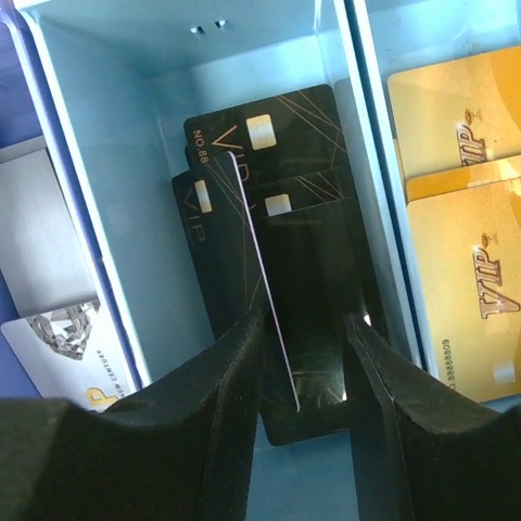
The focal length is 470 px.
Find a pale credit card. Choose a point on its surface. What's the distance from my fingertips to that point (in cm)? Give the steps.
Where the fingertips would meet: pixel (303, 324), depth ≈ 14.9 cm
Pale credit card: pixel (484, 227), depth ≈ 17.7 cm
Forward = object depth − fingertip depth = 17.7 − 14.9 = 2.8 cm
Right of the fingertips ≈ 6.8 cm
Down from the fingertips ≈ -3.3 cm
Straight-line distance = √(forward² + right² + down²) = √(2.8² + 6.8² + (-3.3)²) = 8.1 cm
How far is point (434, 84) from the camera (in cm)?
17.1
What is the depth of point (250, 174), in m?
0.170
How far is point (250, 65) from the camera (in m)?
0.179
